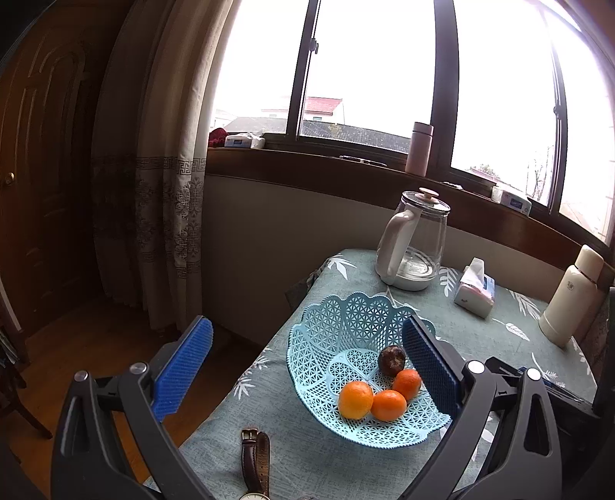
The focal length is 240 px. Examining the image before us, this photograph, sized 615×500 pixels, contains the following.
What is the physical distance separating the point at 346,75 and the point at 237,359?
133.3 centimetres

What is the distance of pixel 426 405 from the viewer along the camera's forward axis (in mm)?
208

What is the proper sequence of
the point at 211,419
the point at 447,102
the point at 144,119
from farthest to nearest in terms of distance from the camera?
the point at 144,119
the point at 447,102
the point at 211,419

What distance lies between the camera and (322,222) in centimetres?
74.5

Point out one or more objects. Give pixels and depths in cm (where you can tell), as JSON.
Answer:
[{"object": "cream thermos", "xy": [571, 296]}, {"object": "pink bottle", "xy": [419, 148], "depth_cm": 57.5}, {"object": "dark brown fruit", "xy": [391, 360], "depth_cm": 25.9}, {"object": "glass kettle", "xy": [413, 242]}, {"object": "brown-strap watch", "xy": [256, 462]}, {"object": "light blue lattice basket", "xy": [338, 327], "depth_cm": 30.6}]

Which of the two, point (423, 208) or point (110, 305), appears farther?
point (110, 305)

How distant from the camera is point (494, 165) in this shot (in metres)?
0.606

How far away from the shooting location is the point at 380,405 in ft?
0.658

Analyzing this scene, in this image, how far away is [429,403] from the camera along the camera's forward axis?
209 mm

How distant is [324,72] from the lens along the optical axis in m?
0.712

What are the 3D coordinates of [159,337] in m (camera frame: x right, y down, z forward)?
(-0.778, 0.458, 1.031)

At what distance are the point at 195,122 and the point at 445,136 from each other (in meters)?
0.857

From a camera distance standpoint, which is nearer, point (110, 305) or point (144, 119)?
point (144, 119)

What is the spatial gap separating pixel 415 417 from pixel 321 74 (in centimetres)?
101.2

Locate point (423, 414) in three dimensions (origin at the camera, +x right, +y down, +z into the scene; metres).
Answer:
(0.134, 0.183, 0.196)

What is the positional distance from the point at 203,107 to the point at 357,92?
553 millimetres

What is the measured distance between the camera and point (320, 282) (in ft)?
1.453

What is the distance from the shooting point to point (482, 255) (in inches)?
22.89
